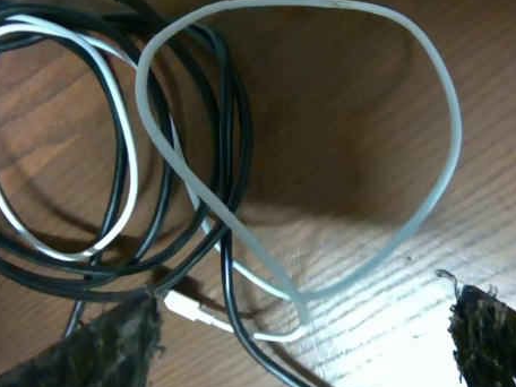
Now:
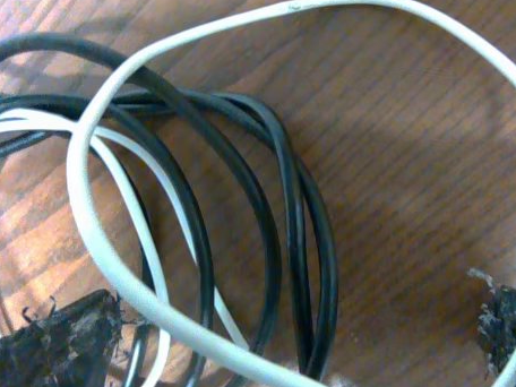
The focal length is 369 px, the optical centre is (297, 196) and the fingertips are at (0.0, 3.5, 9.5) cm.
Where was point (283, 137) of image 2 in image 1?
[229, 58]
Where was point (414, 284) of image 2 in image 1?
[309, 171]
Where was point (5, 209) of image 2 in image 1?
out of view
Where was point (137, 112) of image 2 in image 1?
[121, 28]
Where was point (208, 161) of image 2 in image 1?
[173, 72]
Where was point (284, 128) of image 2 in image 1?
[228, 53]
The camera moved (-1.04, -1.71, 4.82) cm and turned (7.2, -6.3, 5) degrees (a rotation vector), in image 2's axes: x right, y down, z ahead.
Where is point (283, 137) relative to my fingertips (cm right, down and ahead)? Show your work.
Same point in image 1: (229, 58)
Lens distortion: small
Corrected for the turn = (229, 58) rotated by (-7.2, 6.3, -5) degrees = (263, 115)
Disparity in y = 115 − 137 = -22 px
Pixels from centre = 115 − 196 = -81 px
Depth = (focal length × move down − pixels from centre × move ahead) / disparity = (369 × (-1.71) − (-81) × 4.82) / (-22) = (-630.99 − (-390.42)) / (-22) = -240.57 / (-22) = 10.9 cm
Right of the camera = (x − centre x) × depth / focal length = (283 − 297) × 10.9 / 369 = -0.4 cm
Down from the camera = (y − centre y) × depth / focal length = (137 − 196) × 10.9 / 369 = -1.7 cm
From the fingertips = (right, down, depth) − fingertips = (-0.4, -1.7, 10.9) − (0.0, 3.5, 9.5) = (-0.4, -5.2, 1.4) cm
Is that point where the fingertips would close? no
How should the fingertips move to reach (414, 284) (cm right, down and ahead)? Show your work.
Same point in image 1: (309, 171)
Lens distortion: small
Corrected for the turn = (309, 171) rotated by (-7.2, 6.3, -5) degrees = (350, 215)
Disparity in y = 215 − 284 = -69 px
Pixels from centre = 215 − 196 = 19 px
Depth = (focal length × move down − pixels from centre × move ahead) / disparity = (369 × (-1.71) − 19 × 4.82) / (-69) = (-630.99 − 91.58) / (-69) = -722.57 / (-69) = 10.5 cm
Right of the camera = (x − centre x) × depth / focal length = (414 − 297) × 10.5 / 369 = 3.3 cm
Down from the camera = (y − centre y) × depth / focal length = (284 − 196) × 10.5 / 369 = 2.5 cm
From the fingertips = (right, down, depth) − fingertips = (3.3, 2.5, 10.5) − (0.0, 3.5, 9.5) = (3.3, -1.0, 1.0) cm
Is that point where the fingertips would close? maybe
